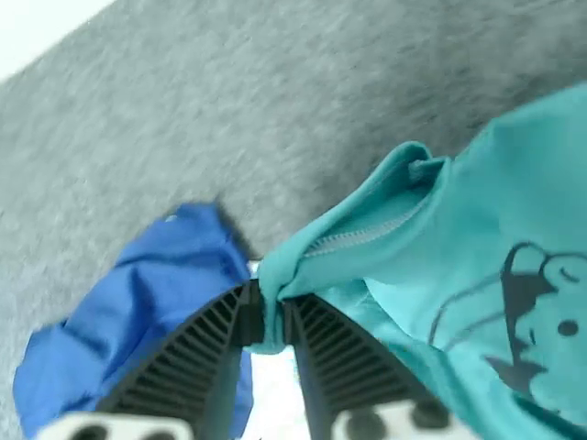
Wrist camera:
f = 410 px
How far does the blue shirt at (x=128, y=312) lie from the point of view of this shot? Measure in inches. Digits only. 10.7
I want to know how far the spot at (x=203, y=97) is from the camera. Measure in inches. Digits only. 12.7
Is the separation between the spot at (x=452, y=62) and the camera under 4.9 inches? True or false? false
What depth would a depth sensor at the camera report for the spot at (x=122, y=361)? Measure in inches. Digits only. 10.3
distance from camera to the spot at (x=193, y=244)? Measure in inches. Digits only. 11.7
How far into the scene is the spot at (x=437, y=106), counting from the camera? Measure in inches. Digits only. 10.5
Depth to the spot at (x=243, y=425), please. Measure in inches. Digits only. 11.1
